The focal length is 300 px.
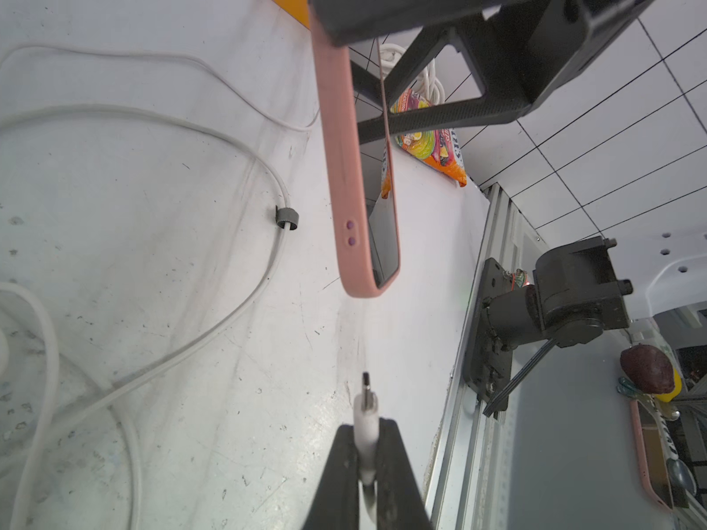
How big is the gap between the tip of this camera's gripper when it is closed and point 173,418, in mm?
140

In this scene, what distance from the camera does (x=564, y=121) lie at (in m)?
0.490

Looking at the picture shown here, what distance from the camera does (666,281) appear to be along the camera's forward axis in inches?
9.91

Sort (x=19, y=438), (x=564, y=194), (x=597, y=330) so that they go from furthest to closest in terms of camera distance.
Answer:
1. (x=564, y=194)
2. (x=597, y=330)
3. (x=19, y=438)

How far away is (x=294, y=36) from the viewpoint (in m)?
0.375

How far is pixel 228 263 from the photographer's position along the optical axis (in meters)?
0.227

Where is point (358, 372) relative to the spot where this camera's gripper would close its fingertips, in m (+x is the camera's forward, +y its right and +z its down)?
(0.165, 0.004, 0.038)

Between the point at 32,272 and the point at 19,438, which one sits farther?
the point at 32,272

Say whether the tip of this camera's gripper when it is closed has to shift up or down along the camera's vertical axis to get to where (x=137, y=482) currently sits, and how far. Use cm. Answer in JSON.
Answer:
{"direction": "down", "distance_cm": 5.7}

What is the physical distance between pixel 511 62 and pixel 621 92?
0.478 meters

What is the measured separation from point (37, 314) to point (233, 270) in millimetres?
105

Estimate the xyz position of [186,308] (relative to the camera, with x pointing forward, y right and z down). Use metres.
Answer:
(0.201, -0.112, 0.027)

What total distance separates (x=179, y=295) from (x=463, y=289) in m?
0.329

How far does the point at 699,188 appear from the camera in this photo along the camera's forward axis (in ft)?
1.538

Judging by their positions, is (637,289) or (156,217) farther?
(637,289)

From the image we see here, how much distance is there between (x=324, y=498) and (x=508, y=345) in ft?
1.220

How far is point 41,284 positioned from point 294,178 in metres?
0.195

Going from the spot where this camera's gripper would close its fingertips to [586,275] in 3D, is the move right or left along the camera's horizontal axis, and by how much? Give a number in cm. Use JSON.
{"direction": "right", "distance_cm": 22.4}

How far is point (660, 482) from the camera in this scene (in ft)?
1.628

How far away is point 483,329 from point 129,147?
39.3 cm

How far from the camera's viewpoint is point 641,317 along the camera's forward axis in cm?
26.5

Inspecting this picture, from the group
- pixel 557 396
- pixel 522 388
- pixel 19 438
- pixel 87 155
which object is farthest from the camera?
pixel 557 396

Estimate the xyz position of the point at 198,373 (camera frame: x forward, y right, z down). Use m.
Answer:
(0.192, -0.100, 0.066)

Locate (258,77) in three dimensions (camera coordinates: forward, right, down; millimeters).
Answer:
(314, -99, -184)

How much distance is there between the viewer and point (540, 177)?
0.556 metres

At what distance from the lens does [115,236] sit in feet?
0.630

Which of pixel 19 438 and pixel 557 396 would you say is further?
pixel 557 396
